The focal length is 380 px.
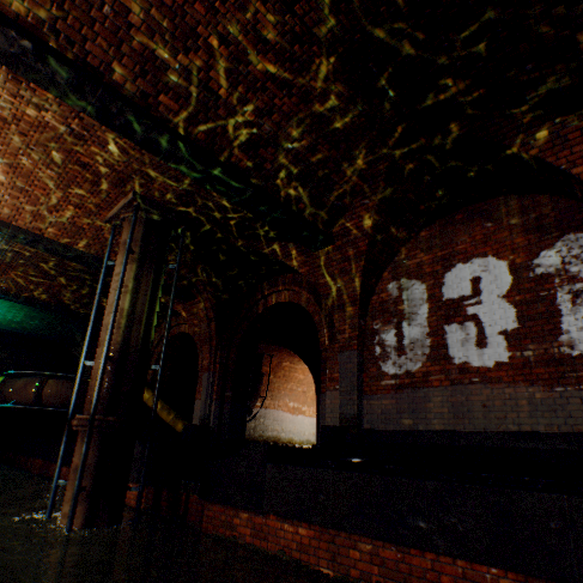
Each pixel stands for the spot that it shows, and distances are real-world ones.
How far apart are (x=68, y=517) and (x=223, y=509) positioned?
2359mm

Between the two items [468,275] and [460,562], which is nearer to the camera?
[460,562]

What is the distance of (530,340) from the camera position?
6.01 m

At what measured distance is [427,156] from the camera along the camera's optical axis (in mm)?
6404

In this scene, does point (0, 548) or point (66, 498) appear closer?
point (66, 498)

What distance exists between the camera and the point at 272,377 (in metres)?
19.0

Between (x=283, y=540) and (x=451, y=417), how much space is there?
335 centimetres

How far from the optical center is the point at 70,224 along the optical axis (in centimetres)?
835

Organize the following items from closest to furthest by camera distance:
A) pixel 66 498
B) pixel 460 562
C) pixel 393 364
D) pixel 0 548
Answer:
pixel 460 562
pixel 66 498
pixel 393 364
pixel 0 548

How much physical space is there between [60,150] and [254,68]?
3.76 meters

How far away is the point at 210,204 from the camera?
294 inches

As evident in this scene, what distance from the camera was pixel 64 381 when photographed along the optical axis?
11575mm

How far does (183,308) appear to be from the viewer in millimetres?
11836

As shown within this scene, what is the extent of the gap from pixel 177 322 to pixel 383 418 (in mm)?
8814

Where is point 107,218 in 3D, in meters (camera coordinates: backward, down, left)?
(-8.22, -1.53, 3.99)

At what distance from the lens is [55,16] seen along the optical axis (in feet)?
14.2

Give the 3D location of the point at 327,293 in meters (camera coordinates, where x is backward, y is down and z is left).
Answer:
(-8.55, 0.10, -0.77)

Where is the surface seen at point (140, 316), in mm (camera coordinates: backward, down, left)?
(-7123, 508, 2882)

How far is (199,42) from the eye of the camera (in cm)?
474

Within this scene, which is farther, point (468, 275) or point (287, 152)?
point (468, 275)

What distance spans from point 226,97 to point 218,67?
390 mm

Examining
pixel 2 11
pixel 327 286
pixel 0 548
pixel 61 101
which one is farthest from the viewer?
pixel 0 548

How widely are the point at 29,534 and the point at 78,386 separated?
9310 mm
